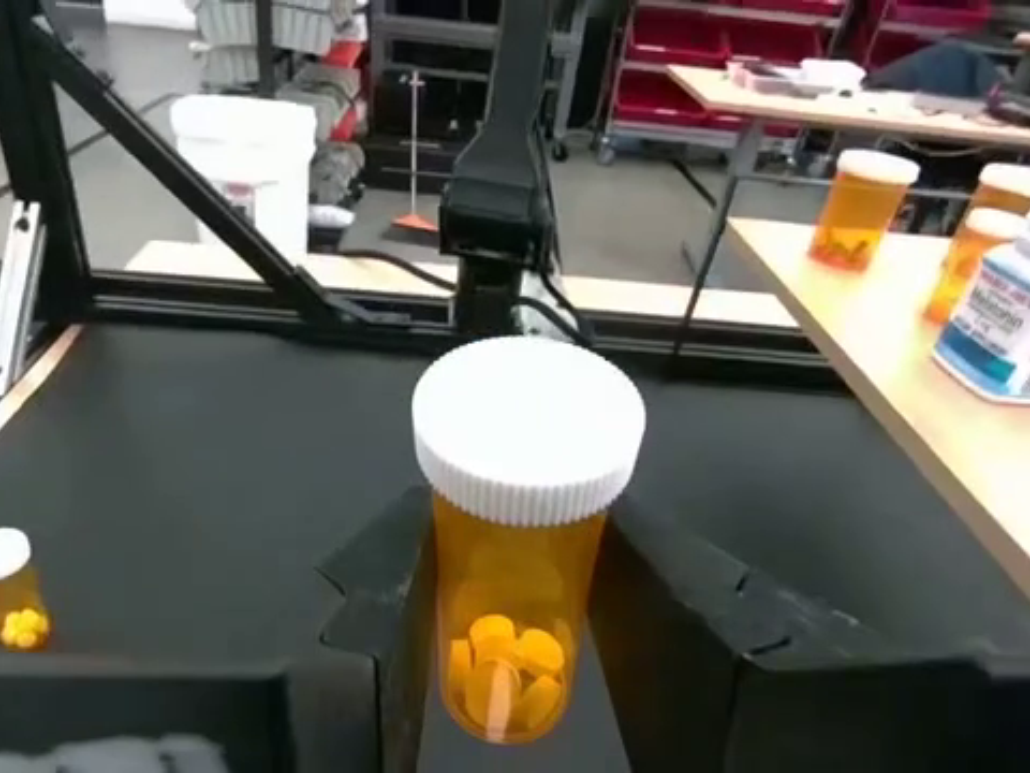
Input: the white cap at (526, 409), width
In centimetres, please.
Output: 2.6 centimetres
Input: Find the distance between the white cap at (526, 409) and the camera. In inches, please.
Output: 3.2 inches
